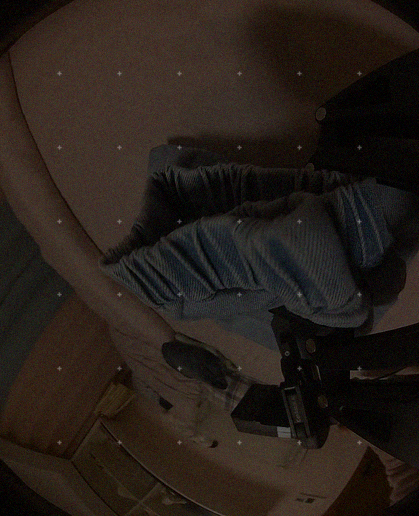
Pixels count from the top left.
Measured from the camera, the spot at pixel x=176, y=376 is 89.9 centimeters away.
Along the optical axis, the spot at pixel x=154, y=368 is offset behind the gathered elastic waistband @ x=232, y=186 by 88.4 centimeters.
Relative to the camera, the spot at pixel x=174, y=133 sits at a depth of 10.6 centimeters.
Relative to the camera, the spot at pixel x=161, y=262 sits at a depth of 6.5 centimeters.
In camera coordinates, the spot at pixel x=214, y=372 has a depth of 56.4 centimeters.
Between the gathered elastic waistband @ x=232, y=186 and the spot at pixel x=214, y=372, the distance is 62.2 centimeters.
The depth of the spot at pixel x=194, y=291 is 6.9 centimeters.
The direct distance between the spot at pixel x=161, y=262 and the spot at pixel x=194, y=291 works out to 1.5 centimeters.
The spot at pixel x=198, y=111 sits 8.8 centimeters from the camera.
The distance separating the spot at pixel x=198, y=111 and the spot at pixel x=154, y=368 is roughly 118.0 centimeters.
